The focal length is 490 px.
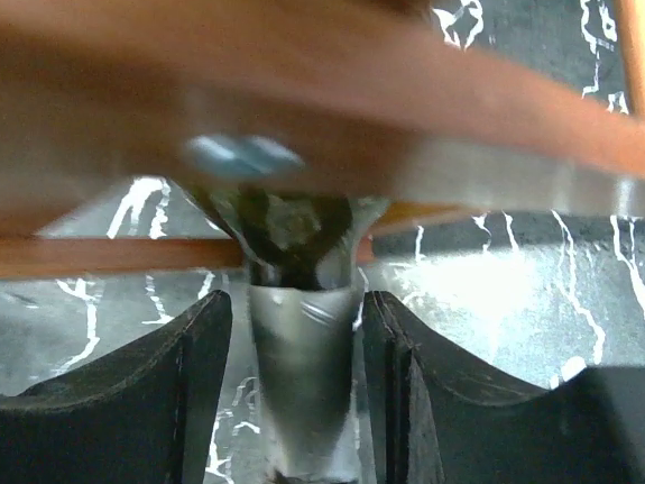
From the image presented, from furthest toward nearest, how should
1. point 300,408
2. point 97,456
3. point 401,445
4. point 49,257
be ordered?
point 300,408 → point 49,257 → point 401,445 → point 97,456

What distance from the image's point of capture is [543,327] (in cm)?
18.1

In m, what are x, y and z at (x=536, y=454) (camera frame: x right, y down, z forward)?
(0.018, 0.018, 0.041)

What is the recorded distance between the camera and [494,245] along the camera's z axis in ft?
0.608

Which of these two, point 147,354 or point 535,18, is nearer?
point 147,354

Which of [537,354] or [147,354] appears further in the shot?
[537,354]

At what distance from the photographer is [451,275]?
185mm

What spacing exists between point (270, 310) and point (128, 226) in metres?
0.097

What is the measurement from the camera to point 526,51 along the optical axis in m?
0.192

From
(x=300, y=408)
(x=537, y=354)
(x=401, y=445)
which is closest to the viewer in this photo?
(x=401, y=445)

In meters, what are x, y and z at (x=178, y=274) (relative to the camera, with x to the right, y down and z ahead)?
(-0.057, 0.013, 0.192)

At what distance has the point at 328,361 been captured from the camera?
0.432 feet

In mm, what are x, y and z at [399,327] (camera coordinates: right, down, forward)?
(17, 19, 106)

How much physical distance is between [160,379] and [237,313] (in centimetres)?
10.7

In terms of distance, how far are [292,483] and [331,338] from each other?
0.146 feet

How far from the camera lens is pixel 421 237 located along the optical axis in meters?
0.187

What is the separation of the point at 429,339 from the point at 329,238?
0.037 meters

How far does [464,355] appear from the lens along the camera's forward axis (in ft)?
0.302

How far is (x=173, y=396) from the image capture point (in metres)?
0.089

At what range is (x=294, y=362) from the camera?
0.130 metres

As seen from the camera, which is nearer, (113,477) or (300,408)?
(113,477)

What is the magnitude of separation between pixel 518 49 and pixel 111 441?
196 millimetres

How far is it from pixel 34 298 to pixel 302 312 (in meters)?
0.131
